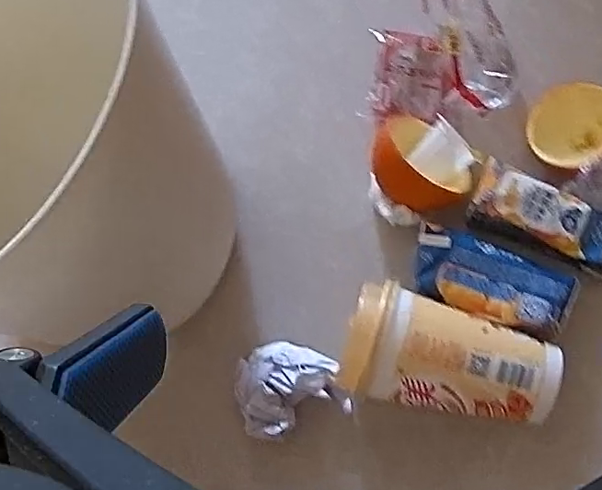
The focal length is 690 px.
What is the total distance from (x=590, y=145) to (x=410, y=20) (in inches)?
7.87

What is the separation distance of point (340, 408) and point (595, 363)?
0.189m

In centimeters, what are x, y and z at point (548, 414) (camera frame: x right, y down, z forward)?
(17.3, 12.5, 45.8)

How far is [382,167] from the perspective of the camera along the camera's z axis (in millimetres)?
470

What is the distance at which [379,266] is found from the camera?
51.8cm

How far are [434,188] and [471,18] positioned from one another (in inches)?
5.86

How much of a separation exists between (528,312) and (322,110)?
0.241m

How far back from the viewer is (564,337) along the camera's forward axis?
46.8 centimetres

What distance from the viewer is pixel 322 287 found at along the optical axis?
52.5 centimetres

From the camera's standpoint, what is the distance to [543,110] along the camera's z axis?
1.614ft

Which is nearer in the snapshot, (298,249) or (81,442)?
(81,442)

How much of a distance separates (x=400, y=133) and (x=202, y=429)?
26.7 cm

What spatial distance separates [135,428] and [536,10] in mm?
486

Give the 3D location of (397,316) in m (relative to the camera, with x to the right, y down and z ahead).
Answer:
(0.059, 0.045, 0.422)

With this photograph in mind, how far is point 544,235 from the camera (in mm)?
445

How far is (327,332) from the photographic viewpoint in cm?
51.5

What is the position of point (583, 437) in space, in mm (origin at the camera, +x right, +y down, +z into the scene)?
(197, 144, 451)

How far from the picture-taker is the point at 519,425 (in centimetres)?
46.0

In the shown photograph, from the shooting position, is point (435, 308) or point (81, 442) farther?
point (435, 308)

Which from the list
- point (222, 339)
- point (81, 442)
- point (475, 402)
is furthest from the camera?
point (222, 339)

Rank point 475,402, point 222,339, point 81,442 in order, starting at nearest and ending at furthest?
point 81,442 < point 475,402 < point 222,339

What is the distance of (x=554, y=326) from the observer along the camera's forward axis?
17.00 inches
